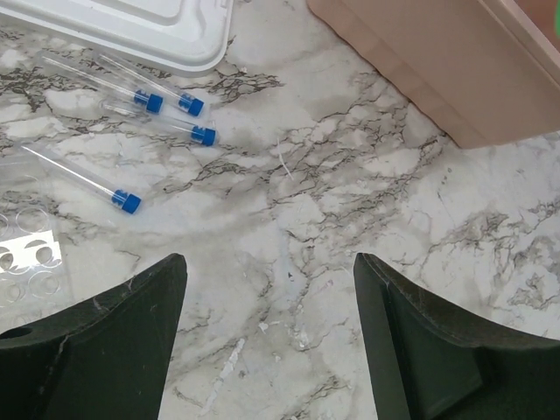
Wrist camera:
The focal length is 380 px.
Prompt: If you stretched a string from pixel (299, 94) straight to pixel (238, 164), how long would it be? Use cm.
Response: Approximately 9.2 cm.

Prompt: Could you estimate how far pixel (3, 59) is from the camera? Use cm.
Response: Approximately 25.8 cm.

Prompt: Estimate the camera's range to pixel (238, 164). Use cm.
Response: Approximately 31.3 cm.

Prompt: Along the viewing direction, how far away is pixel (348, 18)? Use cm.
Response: Approximately 34.5 cm.

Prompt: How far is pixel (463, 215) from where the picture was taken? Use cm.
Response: Approximately 40.8 cm.

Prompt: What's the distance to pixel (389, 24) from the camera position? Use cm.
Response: Approximately 32.5 cm.

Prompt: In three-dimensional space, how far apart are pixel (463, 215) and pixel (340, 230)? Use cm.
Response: Approximately 16.1 cm.

